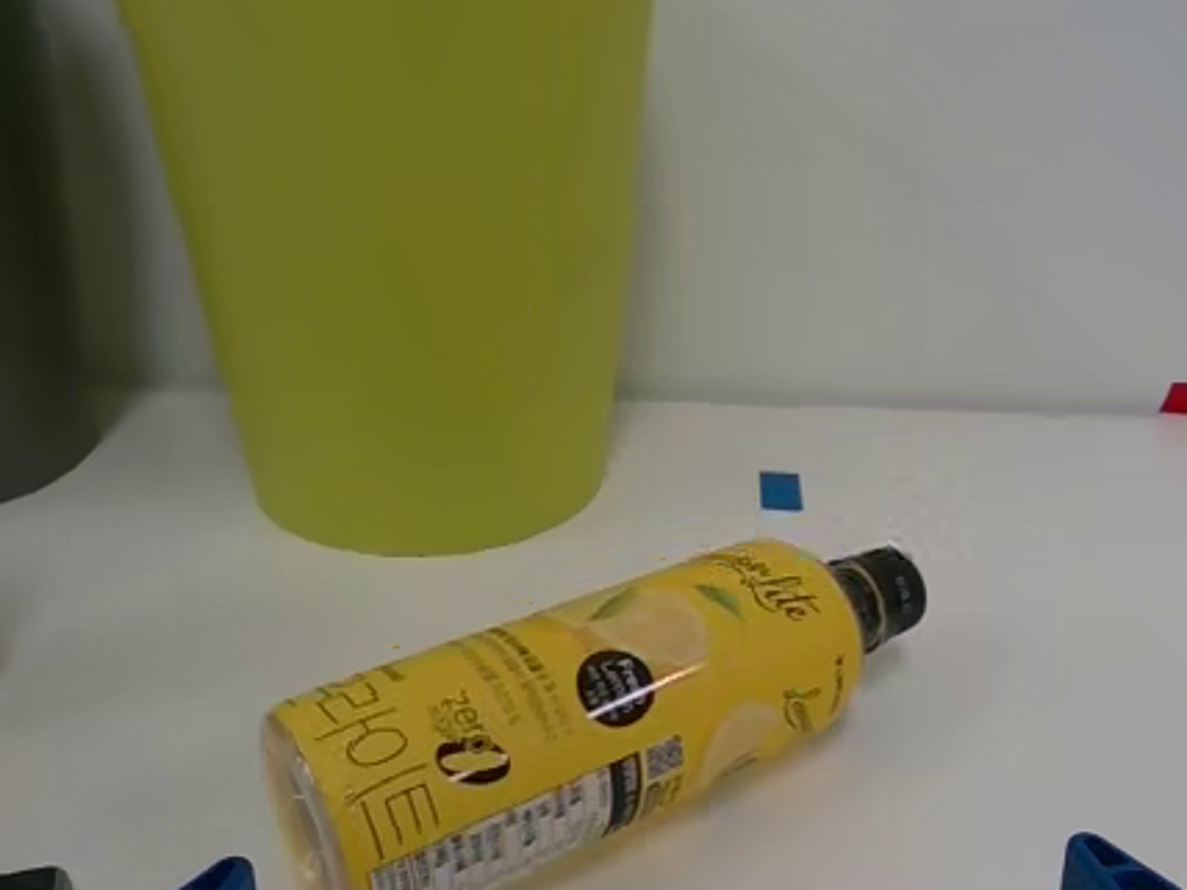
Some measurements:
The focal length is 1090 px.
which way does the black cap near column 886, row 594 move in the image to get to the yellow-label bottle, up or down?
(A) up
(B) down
B
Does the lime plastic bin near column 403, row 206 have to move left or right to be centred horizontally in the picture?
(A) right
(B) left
A
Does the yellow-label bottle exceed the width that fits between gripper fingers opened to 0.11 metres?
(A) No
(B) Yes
A
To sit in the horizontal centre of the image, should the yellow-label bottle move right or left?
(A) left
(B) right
B
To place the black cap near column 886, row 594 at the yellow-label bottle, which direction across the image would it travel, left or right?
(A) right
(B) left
B
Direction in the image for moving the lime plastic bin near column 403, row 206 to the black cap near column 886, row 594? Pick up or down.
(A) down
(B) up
A
